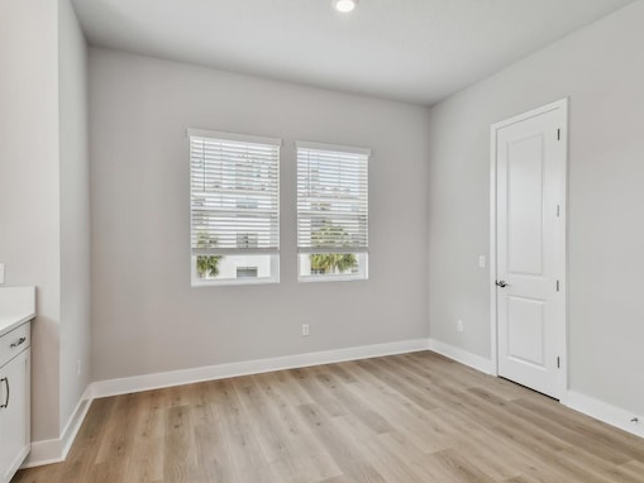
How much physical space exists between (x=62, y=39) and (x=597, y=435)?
4454 mm

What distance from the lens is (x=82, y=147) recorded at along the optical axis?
2.95 metres

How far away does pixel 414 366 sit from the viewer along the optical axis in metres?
4.04

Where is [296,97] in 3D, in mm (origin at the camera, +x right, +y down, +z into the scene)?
(-271, -1535, 3947)

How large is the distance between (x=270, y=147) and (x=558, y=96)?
8.66 ft

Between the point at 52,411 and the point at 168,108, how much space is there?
258 cm

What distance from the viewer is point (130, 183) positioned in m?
3.31

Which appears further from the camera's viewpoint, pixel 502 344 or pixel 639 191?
pixel 502 344

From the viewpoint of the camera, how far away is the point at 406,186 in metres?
4.54

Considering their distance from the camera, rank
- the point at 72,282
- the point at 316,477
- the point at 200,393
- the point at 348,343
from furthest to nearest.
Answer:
the point at 348,343 > the point at 200,393 > the point at 72,282 > the point at 316,477

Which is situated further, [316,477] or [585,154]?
[585,154]

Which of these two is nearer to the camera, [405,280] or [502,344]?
[502,344]

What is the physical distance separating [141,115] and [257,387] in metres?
2.70

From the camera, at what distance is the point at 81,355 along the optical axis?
2908 millimetres

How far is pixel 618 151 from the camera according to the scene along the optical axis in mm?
2730

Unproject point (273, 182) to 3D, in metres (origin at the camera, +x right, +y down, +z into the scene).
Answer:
(-0.50, -0.61, 3.85)

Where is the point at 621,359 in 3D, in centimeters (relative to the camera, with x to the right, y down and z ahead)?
(218, 86, 272)

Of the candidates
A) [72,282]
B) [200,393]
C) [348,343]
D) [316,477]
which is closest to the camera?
[316,477]

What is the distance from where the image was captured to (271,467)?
2.24 meters

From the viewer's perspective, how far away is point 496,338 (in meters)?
3.73

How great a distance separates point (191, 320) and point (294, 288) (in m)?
1.07

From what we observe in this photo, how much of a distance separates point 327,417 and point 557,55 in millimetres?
3538

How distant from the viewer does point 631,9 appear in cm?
263
